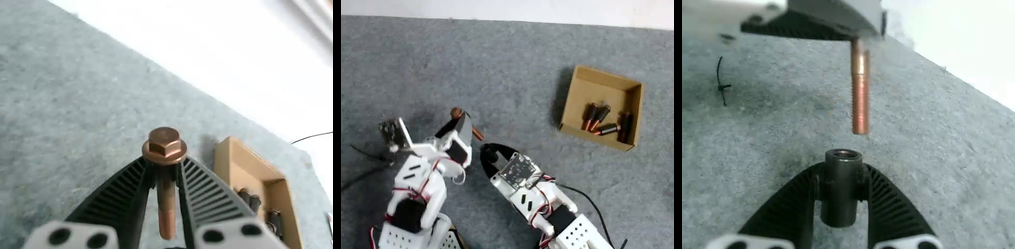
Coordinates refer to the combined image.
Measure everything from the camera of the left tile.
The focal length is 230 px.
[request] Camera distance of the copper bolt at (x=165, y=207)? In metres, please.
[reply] About 0.130m.
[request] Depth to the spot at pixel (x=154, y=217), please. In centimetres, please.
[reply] About 27.3cm.
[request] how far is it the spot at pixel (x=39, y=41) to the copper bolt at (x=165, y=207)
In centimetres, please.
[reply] About 31.1cm.
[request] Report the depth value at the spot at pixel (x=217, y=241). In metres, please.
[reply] About 0.071m.
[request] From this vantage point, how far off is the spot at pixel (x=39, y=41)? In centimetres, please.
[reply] About 32.8cm.
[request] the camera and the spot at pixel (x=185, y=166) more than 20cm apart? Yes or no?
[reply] No.
